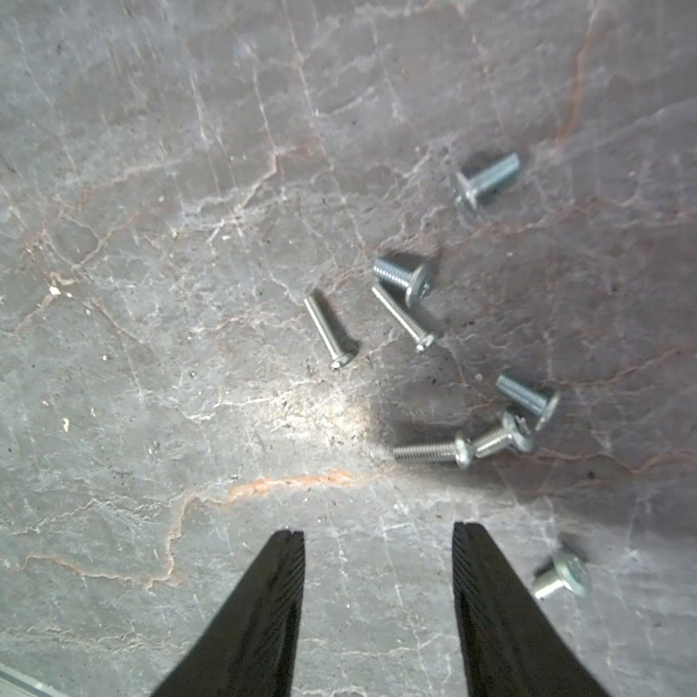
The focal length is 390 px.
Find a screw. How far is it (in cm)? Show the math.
Location: (419, 332)
Edges: (371, 289), (428, 346)
Size in pixels = √((428 − 371)² + (346 − 289)²) = 81 px
Real size ≈ 2.2 cm
Distance = focal length × real size / size in pixels = 390 × 2.2 / 81 = 10.6 cm
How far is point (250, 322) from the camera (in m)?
0.130
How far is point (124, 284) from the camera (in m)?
0.142
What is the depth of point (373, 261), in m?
0.113
